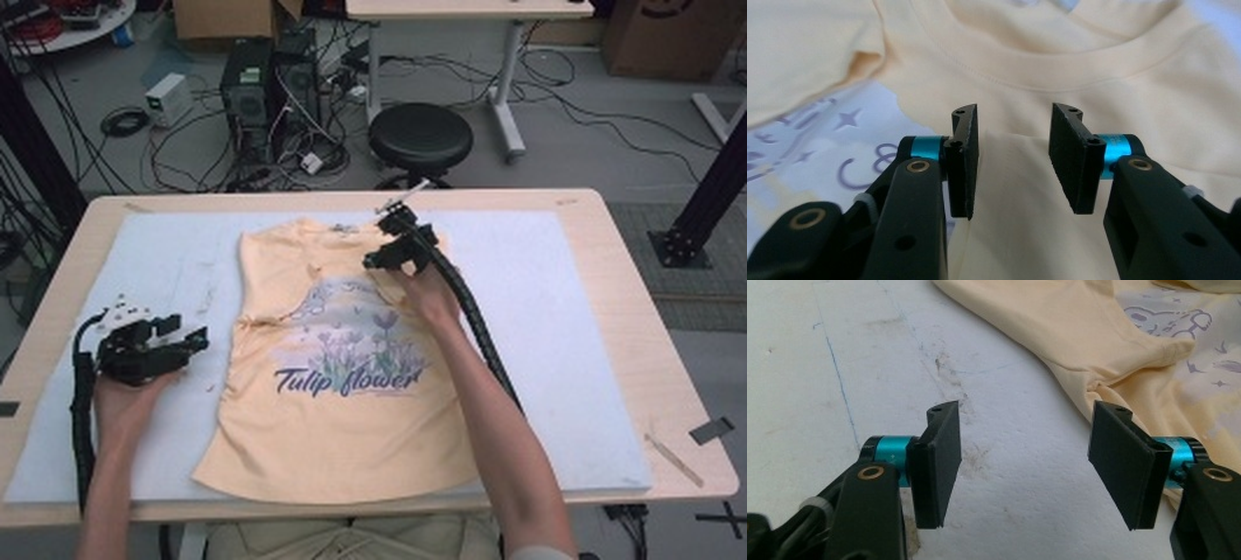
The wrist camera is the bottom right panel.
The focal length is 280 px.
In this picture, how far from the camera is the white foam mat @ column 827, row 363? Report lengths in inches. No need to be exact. 7
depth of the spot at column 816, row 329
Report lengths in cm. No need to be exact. 20
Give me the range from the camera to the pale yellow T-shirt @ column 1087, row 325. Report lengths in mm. 214
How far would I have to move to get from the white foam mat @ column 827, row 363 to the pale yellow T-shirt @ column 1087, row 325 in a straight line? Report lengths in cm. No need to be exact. 19
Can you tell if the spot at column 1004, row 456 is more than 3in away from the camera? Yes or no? Yes
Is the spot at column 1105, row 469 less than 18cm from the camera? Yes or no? Yes
